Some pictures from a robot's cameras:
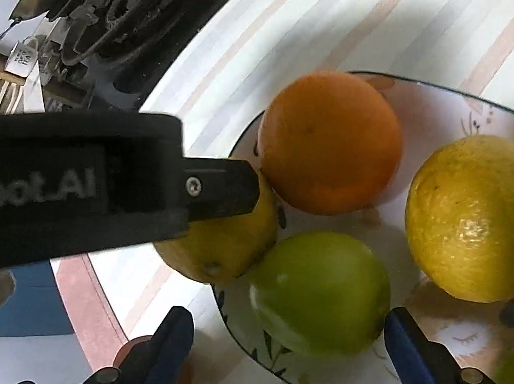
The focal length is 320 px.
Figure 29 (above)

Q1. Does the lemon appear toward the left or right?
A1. right

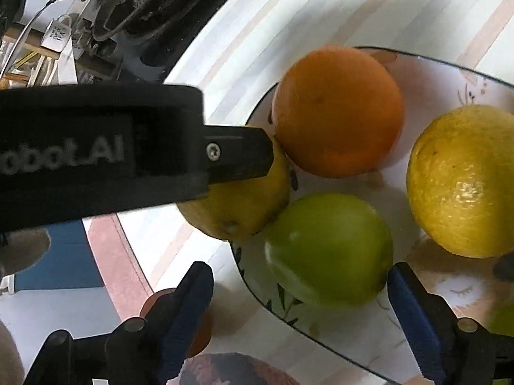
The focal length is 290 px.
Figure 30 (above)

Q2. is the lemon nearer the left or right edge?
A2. right

